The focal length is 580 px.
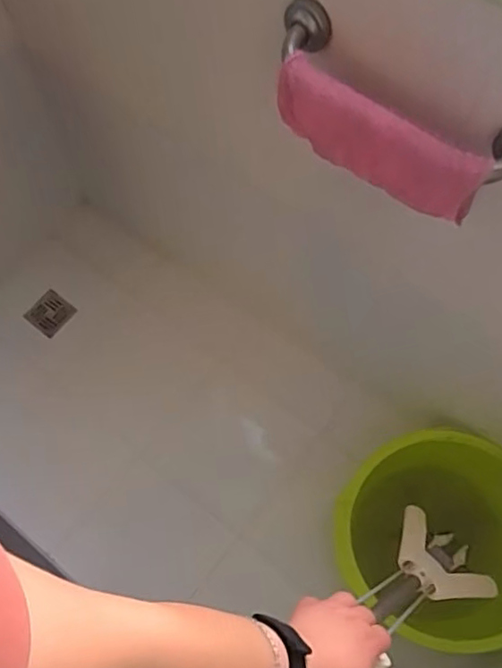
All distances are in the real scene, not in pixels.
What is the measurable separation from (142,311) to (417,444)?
80.7 cm

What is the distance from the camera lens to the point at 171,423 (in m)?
1.497

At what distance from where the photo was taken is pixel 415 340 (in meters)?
1.294

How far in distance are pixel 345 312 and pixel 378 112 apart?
789 millimetres

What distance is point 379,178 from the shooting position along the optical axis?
695mm

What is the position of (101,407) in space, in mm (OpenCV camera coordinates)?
(-393, 195, 1502)

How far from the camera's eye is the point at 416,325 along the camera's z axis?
1.280 meters

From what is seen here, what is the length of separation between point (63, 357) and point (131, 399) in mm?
226

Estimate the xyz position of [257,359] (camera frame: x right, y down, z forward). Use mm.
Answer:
(15, 71, 1504)

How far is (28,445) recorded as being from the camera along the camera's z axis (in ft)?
4.610

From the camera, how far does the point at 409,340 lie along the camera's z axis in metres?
1.304

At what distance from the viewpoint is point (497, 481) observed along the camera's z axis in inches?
45.79

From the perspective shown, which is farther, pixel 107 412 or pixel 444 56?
pixel 107 412

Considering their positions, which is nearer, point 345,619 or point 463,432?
point 345,619

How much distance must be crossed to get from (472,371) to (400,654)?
25.68 inches

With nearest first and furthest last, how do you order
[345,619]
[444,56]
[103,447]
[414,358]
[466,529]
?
[345,619]
[444,56]
[466,529]
[414,358]
[103,447]

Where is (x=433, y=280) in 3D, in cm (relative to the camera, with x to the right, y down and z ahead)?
(36.8, -10.3, 122.7)

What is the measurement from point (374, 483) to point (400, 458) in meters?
0.079

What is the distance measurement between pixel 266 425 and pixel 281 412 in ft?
0.163

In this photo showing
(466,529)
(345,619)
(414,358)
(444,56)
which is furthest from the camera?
(414,358)

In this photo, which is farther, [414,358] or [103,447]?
[103,447]

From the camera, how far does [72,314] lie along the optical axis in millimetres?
1617

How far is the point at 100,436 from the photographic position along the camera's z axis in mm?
1482
